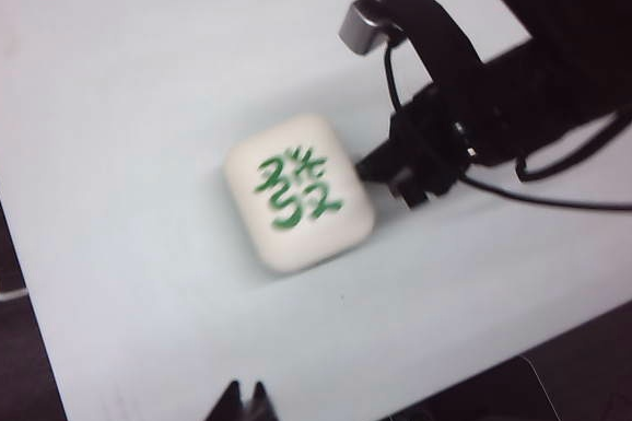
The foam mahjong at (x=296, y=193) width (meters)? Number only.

0.087

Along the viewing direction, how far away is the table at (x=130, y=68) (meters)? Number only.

0.412

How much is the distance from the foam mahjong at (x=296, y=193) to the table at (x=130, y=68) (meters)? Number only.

0.189

